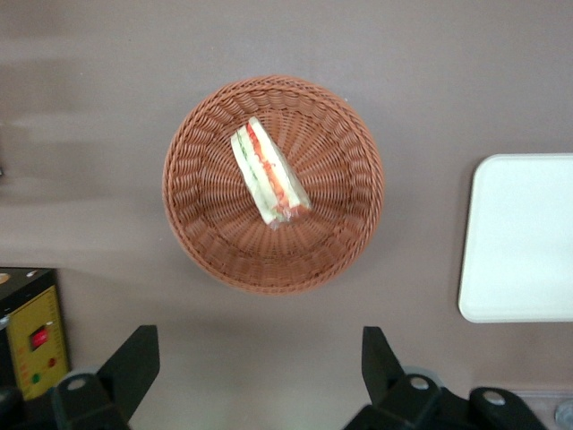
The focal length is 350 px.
**What's the depth to pixel (x=210, y=143)? I need it in mm. Tell me briefly.**
Roughly 486 mm from the viewpoint.

**I want the one farther from the camera, pixel (x=347, y=251) or pixel (x=339, y=314). Tell me briefly.**
Probably pixel (x=339, y=314).

**Which one's further back, pixel (x=87, y=280) or pixel (x=440, y=50)? Tell me briefly.**
Pixel (x=87, y=280).

**From the camera, how far is pixel (x=460, y=212)? I need it in mm. Tell me briefly.**
Depth: 524 mm.

**What's the camera depth reading for pixel (x=336, y=349)? I need it in mm. Tell me briefly.**
Around 583 mm.

